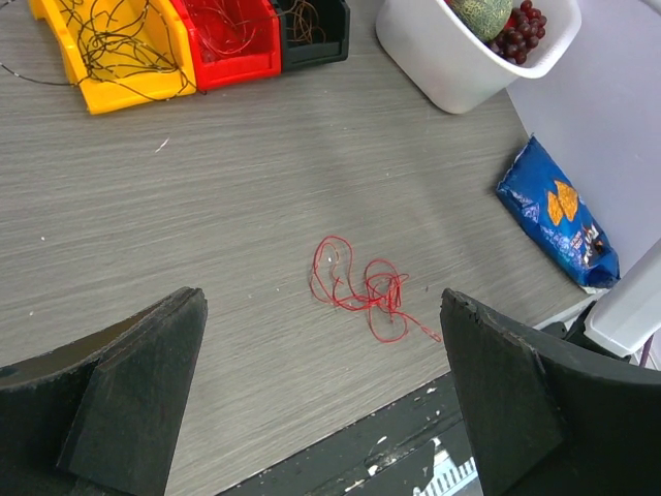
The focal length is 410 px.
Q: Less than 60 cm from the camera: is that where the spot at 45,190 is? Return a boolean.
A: true
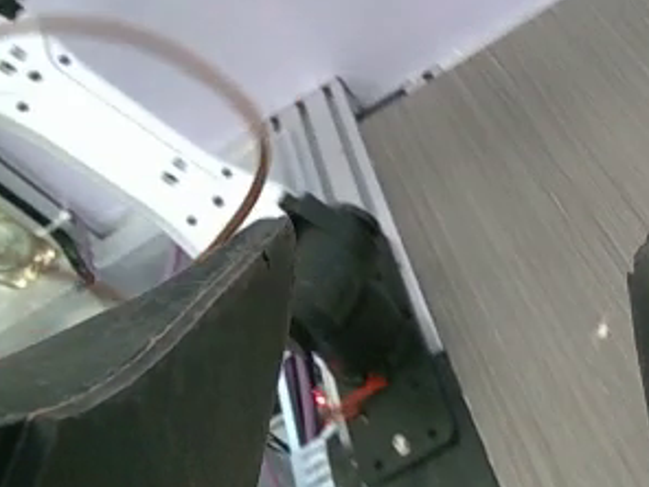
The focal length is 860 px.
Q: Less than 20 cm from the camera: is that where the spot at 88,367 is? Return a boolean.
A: true
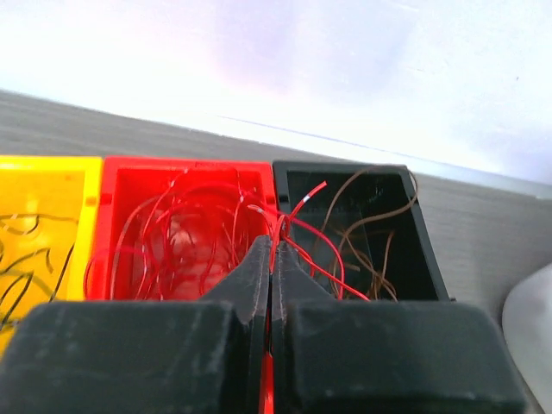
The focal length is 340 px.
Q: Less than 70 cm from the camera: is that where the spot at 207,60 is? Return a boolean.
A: true
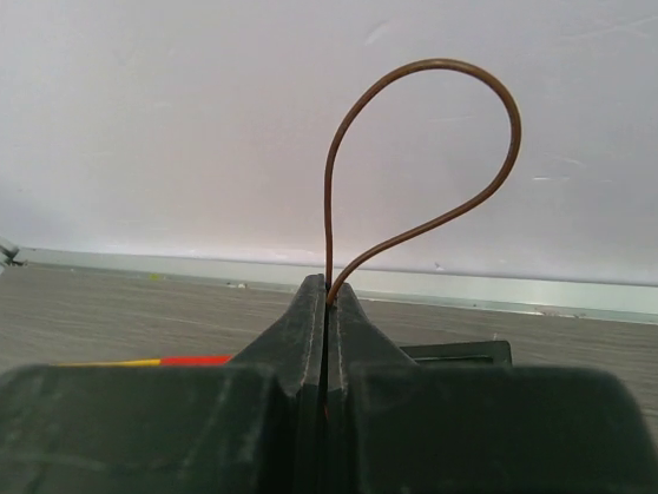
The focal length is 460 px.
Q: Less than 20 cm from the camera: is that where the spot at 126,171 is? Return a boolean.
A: false
